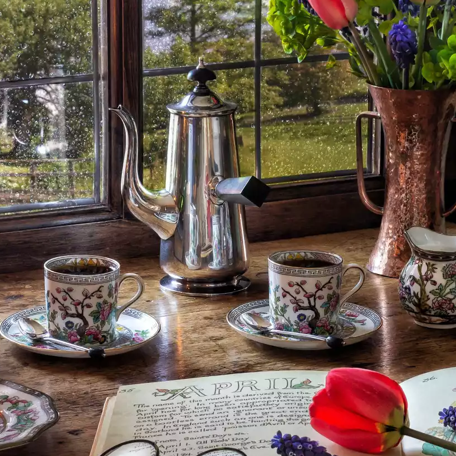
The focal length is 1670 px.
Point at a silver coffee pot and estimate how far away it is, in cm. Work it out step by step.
Pixel: (196, 195)
Edge pixels: (190, 73), (205, 295)
Size in pixels = √((205 - 190)² + (295 - 73)²) = 223 px
Physical size ≈ 17.5 cm
Depth = focal length × physical size / size in pixels = 1670 × 17.5 / 223 = 131.1 cm
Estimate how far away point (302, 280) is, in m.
1.177
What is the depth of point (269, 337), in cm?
118.0
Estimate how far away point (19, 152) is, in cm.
139.1
